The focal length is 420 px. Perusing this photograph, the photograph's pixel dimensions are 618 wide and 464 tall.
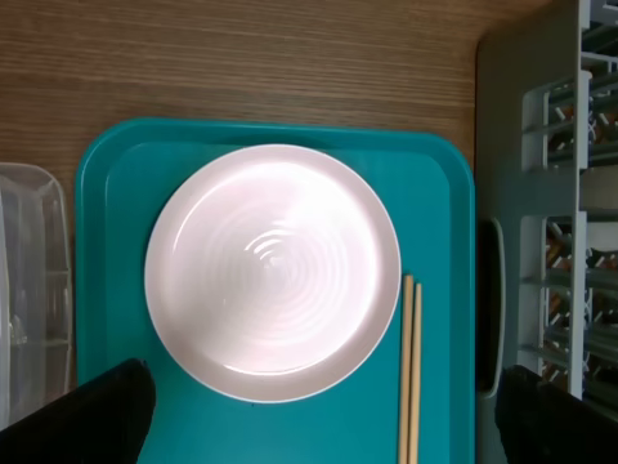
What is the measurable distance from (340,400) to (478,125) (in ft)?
0.861

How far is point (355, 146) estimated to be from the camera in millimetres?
334

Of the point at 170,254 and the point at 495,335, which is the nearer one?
the point at 170,254

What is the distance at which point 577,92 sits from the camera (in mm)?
270

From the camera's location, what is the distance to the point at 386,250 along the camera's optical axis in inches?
12.84

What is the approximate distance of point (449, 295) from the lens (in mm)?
359

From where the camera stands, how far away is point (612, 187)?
1.060 ft

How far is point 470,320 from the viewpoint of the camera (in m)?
0.349

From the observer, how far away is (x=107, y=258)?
294mm

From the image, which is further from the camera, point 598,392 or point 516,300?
point 598,392

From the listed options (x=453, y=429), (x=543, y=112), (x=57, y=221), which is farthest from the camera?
(x=453, y=429)

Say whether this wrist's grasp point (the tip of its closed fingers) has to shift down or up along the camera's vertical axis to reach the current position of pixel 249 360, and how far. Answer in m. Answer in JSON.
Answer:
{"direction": "down", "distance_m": 0.061}

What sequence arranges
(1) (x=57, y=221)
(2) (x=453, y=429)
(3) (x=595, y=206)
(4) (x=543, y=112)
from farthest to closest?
1. (2) (x=453, y=429)
2. (3) (x=595, y=206)
3. (4) (x=543, y=112)
4. (1) (x=57, y=221)

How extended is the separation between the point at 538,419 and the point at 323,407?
278 mm

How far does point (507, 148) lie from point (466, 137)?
0.143 feet

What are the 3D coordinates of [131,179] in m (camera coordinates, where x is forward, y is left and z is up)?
(0.297, 0.123, 0.036)

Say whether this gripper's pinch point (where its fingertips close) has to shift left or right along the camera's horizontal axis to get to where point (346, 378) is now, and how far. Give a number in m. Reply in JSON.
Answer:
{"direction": "right", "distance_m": 0.028}

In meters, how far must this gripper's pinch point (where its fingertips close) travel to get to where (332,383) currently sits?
0.233

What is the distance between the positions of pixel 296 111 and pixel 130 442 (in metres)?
0.278

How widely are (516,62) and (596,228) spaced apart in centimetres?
15.1

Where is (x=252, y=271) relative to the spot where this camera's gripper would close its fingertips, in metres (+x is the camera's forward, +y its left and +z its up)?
(0.218, 0.044, 0.005)

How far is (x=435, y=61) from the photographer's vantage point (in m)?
0.357

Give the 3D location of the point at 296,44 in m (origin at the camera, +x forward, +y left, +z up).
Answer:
(0.326, 0.009, 0.146)

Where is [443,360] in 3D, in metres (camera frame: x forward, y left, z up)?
(0.358, -0.117, -0.111)

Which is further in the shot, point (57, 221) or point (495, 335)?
point (495, 335)

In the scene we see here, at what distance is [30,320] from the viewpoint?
0.276 metres
